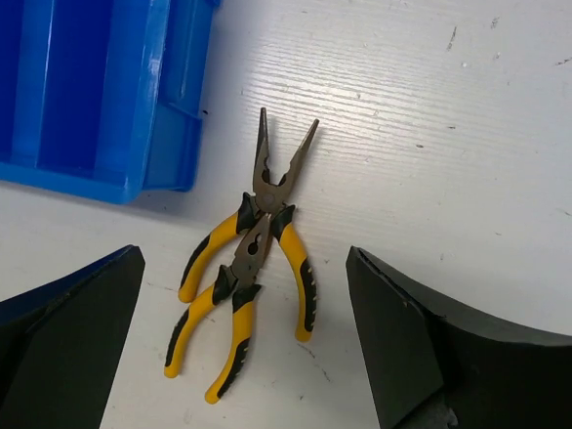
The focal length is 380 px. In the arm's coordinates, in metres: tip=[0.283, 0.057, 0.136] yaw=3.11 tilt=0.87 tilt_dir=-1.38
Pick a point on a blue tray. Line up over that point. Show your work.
Blue tray: at (76, 70)
Going straight down, the gripper lands at: (291, 231)
Offset right in the picture ≈ -0.157 m
Offset up in the picture ≈ 0.112 m
Picture right, in the arm's axes = (cos(yaw), sin(yaw)) = (cos(3.11), sin(3.11)) = (-1.000, 0.032)
Picture up, in the arm's axes = (-sin(yaw), cos(yaw)) = (-0.032, -1.000)
Move = offset right · picture right + offset up · picture up = -0.157 · (-1.000, 0.032) + 0.112 · (-0.032, -1.000) = (0.153, -0.117) m
Target = tip + move = (0.283, 0.057) + (0.153, -0.117) = (0.436, -0.060) m
Distance to move = √(0.153² + (-0.117)²) = 0.193 m
Already lined up (within 0.02 m)? 0.193 ≥ 0.02, so no
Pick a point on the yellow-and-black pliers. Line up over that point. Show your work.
Yellow-and-black pliers: at (236, 278)
Going straight down, the gripper lands at: (291, 231)
Offset right in the picture ≈ -0.040 m
Offset up in the picture ≈ -0.036 m
Picture right, in the arm's axes = (cos(yaw), sin(yaw)) = (cos(3.11), sin(3.11)) = (-1.000, 0.032)
Picture up, in the arm's axes = (-sin(yaw), cos(yaw)) = (-0.032, -1.000)
Move = offset right · picture right + offset up · picture up = -0.040 · (-1.000, 0.032) + (-0.036) · (-0.032, -1.000) = (0.041, 0.035) m
Target = tip + move = (0.283, 0.057) + (0.041, 0.035) = (0.324, 0.092) m
Distance to move = √(0.041² + 0.035²) = 0.054 m
Already lined up (within 0.02 m)? 0.054 ≥ 0.02, so no
